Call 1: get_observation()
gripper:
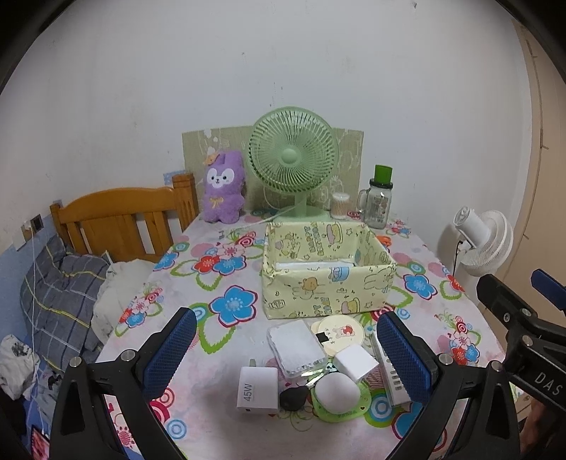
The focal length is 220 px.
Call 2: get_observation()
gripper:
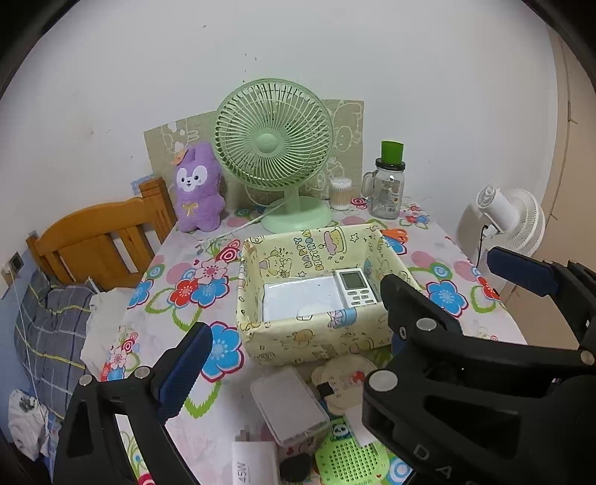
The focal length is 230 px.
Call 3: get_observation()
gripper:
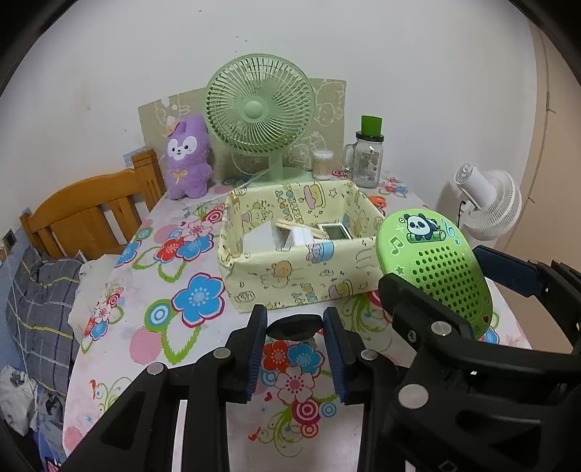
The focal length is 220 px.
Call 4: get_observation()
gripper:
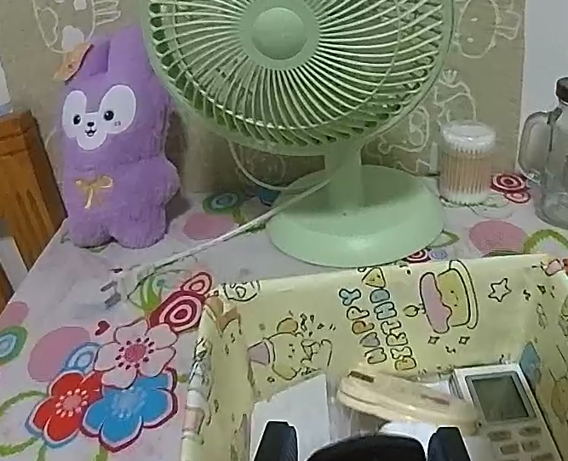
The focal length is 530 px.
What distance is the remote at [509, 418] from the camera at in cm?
25.9 cm
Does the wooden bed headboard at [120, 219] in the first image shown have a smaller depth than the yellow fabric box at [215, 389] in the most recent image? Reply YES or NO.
NO
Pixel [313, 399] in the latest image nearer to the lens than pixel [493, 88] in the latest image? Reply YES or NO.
YES
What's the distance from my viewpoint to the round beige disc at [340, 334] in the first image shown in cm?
29.5 cm
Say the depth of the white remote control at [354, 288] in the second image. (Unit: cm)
33.0 cm
